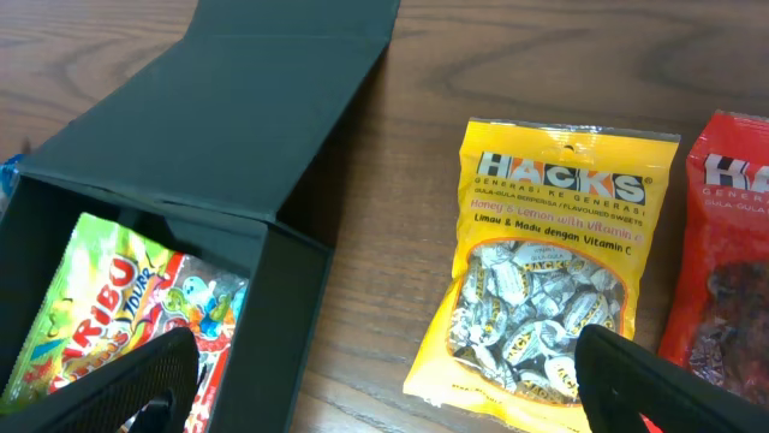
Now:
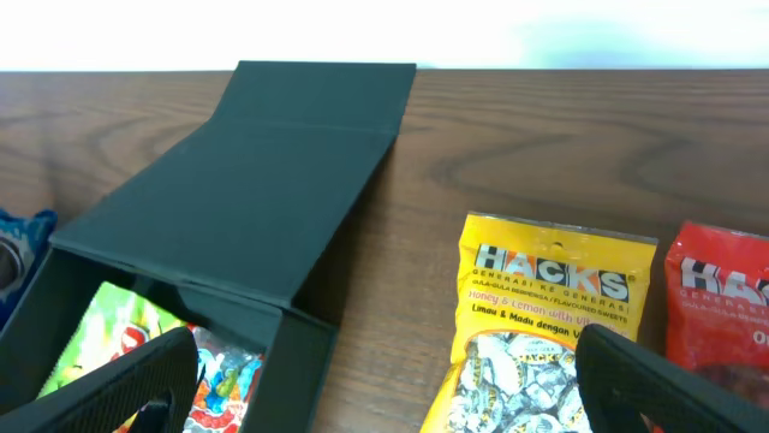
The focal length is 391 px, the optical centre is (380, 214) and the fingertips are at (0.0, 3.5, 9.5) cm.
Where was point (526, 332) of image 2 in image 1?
[533, 240]
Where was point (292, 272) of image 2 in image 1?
[276, 184]
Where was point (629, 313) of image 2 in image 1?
[644, 216]
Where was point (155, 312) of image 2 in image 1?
[141, 242]
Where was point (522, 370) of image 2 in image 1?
[527, 279]
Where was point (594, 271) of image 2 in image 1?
[607, 174]
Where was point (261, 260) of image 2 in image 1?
[242, 175]
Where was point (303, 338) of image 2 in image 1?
[295, 257]
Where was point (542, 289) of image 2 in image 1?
[550, 195]
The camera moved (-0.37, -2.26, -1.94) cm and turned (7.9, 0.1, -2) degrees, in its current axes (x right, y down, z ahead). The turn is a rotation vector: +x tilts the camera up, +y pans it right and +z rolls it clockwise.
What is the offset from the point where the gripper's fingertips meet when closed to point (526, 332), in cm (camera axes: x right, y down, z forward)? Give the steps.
Same point in image 1: (533, 240)
Lens distortion: small
With the camera's turn undone = (533, 240) rotated by (-7.9, -0.1, 2) degrees = (533, 300)
Shift in y = 300 - 332 = -32 px
Pixels from centre = 300 - 214 = 86 px
Depth = (focal length * move down - pixels from centre * move ahead) / shift = (391 * (-2.26) - 86 * (-1.94)) / (-32) = (-883.66 - (-166.84)) / (-32) = -716.82 / (-32) = 22.4 cm
Right of the camera = (x - centre x) * depth / focal length = (526 - 380) * 22.4 / 391 = 8.4 cm
Down from the camera = (y - centre y) * depth / focal length = (332 - 214) * 22.4 / 391 = 6.8 cm
Offset = (right, down, depth) - fingertips = (8.4, 6.8, 22.4) - (0.0, 3.5, 9.5) = (8.4, 3.3, 12.9) cm
Would the fingertips close on that exact spot? no
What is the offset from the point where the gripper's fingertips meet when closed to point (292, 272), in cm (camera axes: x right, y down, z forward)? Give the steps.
Same point in image 1: (276, 184)
Lens distortion: small
With the camera's turn undone = (276, 184) rotated by (-7.9, -0.1, 2) degrees = (276, 234)
Shift in y = 234 - 272 = -38 px
Pixels from centre = 234 - 214 = 20 px
Depth = (focal length * move down - pixels from centre * move ahead) / shift = (391 * (-2.26) - 20 * (-1.94)) / (-38) = (-883.66 - (-38.8)) / (-38) = -844.86 / (-38) = 22.2 cm
Right of the camera = (x - centre x) * depth / focal length = (292 - 380) * 22.2 / 391 = -5.0 cm
Down from the camera = (y - centre y) * depth / focal length = (272 - 214) * 22.2 / 391 = 3.3 cm
Offset = (right, down, depth) - fingertips = (-5.0, 3.3, 22.2) - (0.0, 3.5, 9.5) = (-5.0, -0.2, 12.7) cm
Would the fingertips close on that exact spot? no
